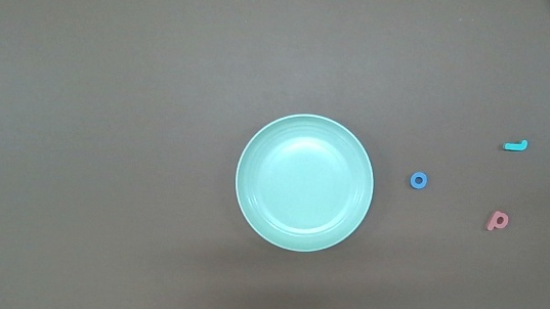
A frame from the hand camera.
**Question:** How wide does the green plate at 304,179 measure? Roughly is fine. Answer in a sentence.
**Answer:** In reality, the green plate at 304,179 is 8 in wide.

